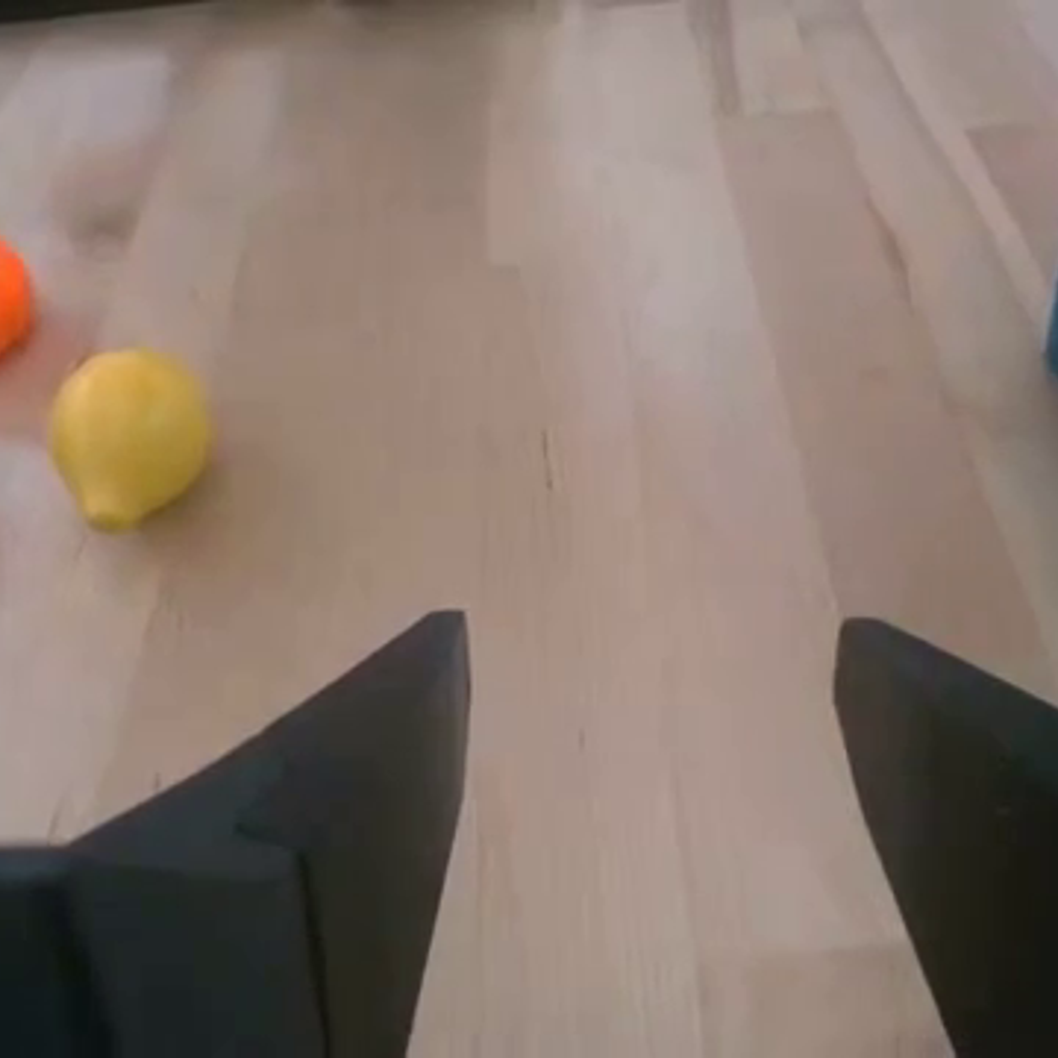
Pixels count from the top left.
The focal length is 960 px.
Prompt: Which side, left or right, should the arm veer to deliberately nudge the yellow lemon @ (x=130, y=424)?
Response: left

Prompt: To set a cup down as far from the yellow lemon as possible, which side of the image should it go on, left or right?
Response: right

